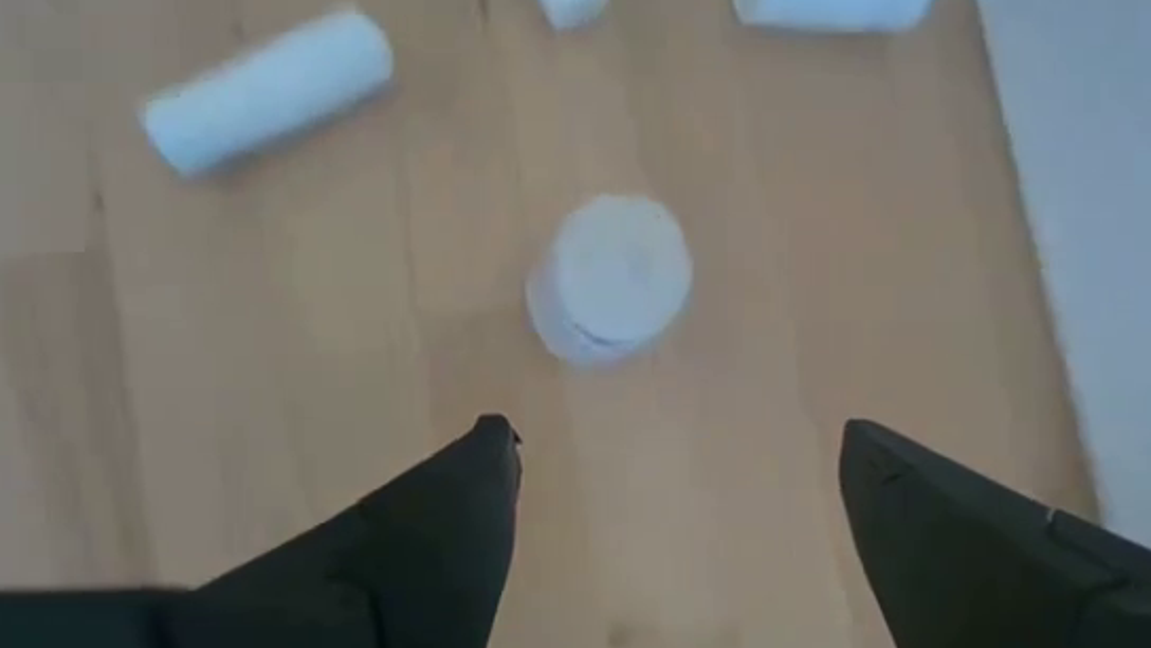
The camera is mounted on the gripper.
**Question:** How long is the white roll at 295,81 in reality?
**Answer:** 3.2 inches

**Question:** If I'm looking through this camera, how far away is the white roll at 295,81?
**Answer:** 8.8 inches

